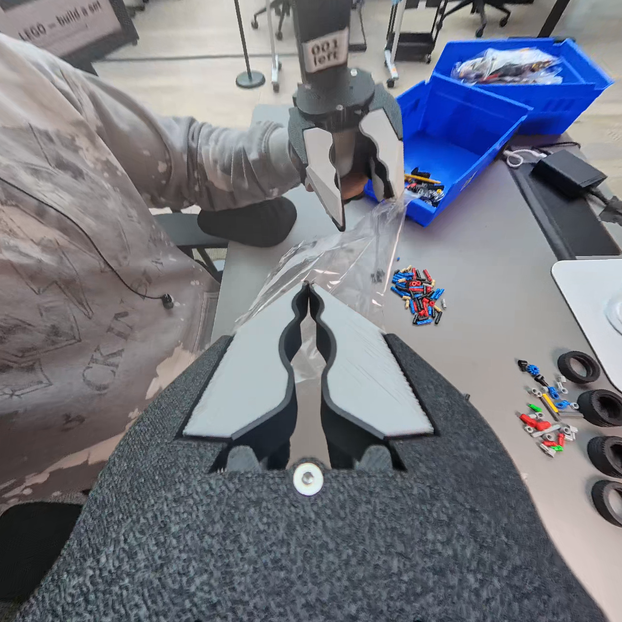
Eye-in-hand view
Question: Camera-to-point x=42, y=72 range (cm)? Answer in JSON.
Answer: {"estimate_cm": 27.0}

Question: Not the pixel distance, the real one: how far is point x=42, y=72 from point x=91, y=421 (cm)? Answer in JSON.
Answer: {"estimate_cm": 36.6}

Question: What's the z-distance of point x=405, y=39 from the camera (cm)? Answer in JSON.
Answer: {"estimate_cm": 230.1}

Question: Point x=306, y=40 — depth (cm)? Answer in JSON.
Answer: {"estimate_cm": 21.2}

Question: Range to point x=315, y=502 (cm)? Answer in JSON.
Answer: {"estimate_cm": 5.0}

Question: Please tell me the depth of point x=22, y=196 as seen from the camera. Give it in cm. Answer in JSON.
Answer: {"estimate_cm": 23.2}

